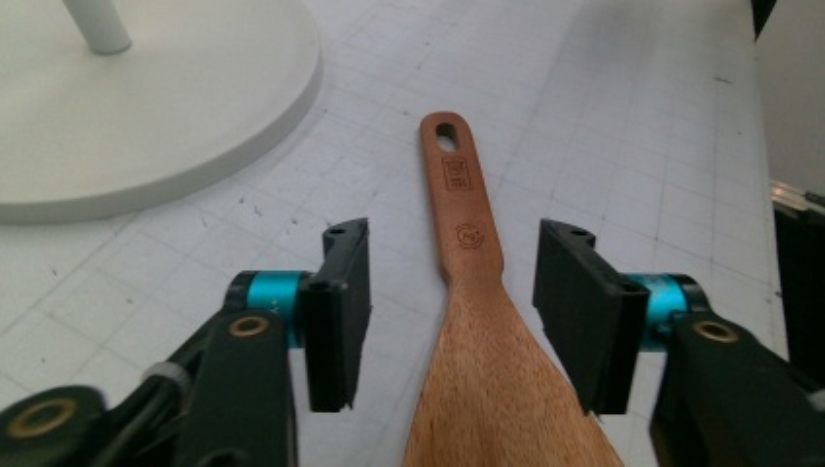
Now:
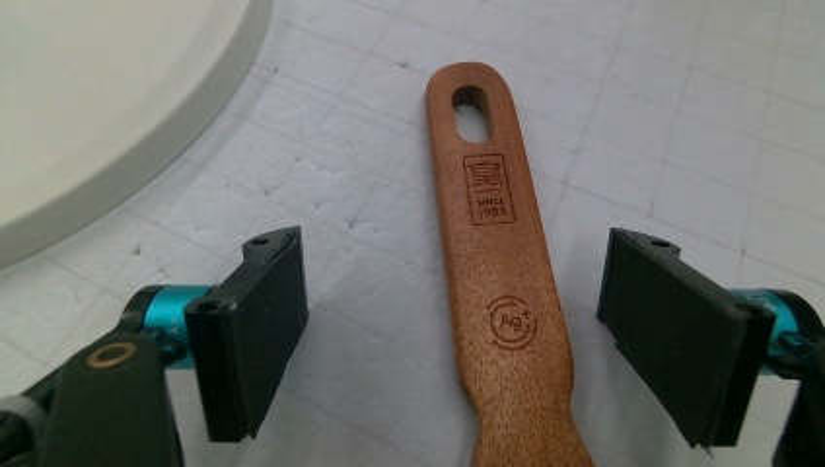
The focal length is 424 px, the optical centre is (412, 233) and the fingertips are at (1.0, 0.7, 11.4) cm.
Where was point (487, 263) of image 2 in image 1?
[455, 208]
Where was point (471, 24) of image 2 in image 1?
[447, 93]
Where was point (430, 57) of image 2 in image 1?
[422, 109]
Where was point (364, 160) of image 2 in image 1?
[382, 161]
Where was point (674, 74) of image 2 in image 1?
[567, 128]
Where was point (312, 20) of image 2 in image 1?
[348, 85]
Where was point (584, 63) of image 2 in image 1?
[514, 119]
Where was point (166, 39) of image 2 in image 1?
[262, 87]
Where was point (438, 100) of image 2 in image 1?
[428, 128]
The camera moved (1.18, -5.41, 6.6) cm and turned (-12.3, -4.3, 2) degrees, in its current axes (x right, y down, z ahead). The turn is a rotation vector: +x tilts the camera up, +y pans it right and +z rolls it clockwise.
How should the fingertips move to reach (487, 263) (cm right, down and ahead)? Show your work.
Same point in image 1: (455, 208)
Lens distortion: small
Corrected for the turn = (455, 208) rotated by (12.3, 4.3, -2) degrees = (487, 111)
Shift in y = 111 - 263 = -152 px
Pixels from centre = 111 - 233 = -122 px
Depth = (focal length * move down - pixels from centre * move ahead) / shift = (424 * (-5.41) - (-122) * 6.6) / (-152) = (-2293.84 - (-805.2)) / (-152) = -1488.64 / (-152) = 9.8 cm
Right of the camera = (x - centre x) * depth / focal length = (487 - 412) * 9.8 / 424 = 1.7 cm
Down from the camera = (y - centre y) * depth / focal length = (263 - 233) * 9.8 / 424 = 0.7 cm
Offset = (right, down, depth) - fingertips = (1.7, 0.7, 9.8) - (1.0, 0.7, 11.4) = (0.7, 0.0, -1.6) cm
Is that point where the fingertips would close? yes
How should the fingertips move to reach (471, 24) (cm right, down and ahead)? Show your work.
Same point in image 1: (447, 93)
Lens distortion: small
Corrected for the turn = (447, 93) rotated by (12.3, 4.3, -2) degrees = (478, -21)
Shift in y = -21 - 24 = -45 px
Pixels from centre = -21 - 233 = -254 px
Depth = (focal length * move down - pixels from centre * move ahead) / shift = (424 * (-5.41) - (-254) * 6.6) / (-45) = (-2293.84 - (-1676.4)) / (-45) = -617.44 / (-45) = 13.7 cm
Right of the camera = (x - centre x) * depth / focal length = (471 - 412) * 13.7 / 424 = 1.9 cm
Down from the camera = (y - centre y) * depth / focal length = (24 - 233) * 13.7 / 424 = -6.8 cm
Offset = (right, down, depth) - fingertips = (1.9, -6.8, 13.7) - (1.0, 0.7, 11.4) = (0.9, -7.5, 2.3) cm
Is that point where the fingertips would close? no
